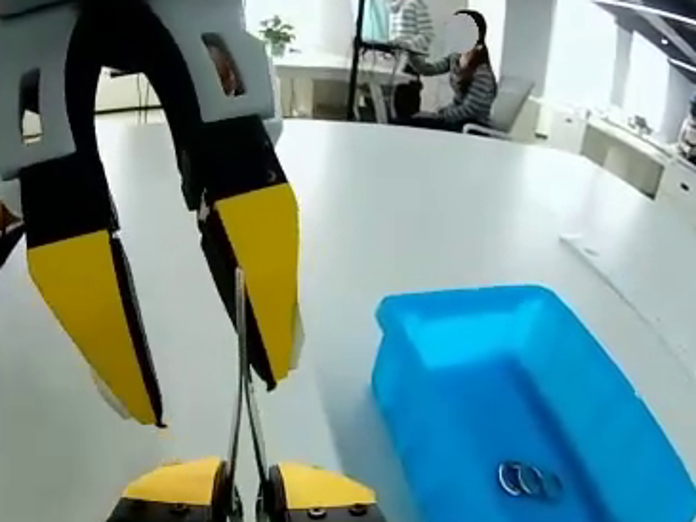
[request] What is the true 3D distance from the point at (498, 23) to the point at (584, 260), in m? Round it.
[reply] ~4.04 m
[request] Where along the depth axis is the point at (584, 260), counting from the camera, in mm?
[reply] ~401 mm
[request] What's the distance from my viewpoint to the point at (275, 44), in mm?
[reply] ~2754 mm
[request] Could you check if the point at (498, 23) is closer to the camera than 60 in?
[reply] No
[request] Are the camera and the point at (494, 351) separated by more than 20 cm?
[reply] Yes
